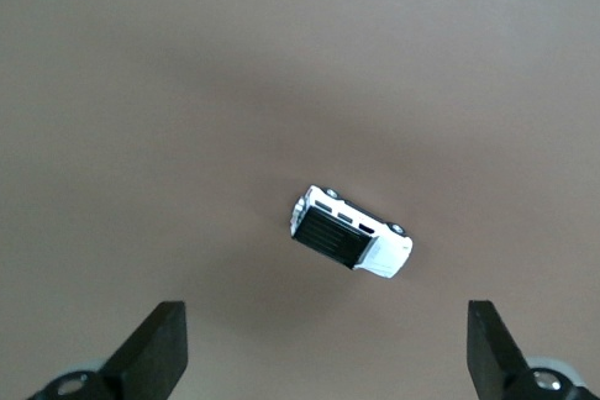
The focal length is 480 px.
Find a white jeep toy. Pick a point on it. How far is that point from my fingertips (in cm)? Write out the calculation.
Where the fingertips would meet: pixel (328, 310), depth: about 16.4 cm
White jeep toy: pixel (327, 224), depth: about 47.0 cm
Forward = object depth - fingertip depth = 47.0 - 16.4 = 30.6 cm
Right of the fingertips: about -1.9 cm
Down from the fingertips: about 3.0 cm
Total distance = sqrt(forward^2 + right^2 + down^2) = sqrt(30.6^2 + (-1.9)^2 + 3.0^2) = 30.8 cm
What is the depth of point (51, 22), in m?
0.482
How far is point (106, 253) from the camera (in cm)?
53.7
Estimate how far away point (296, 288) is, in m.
0.542
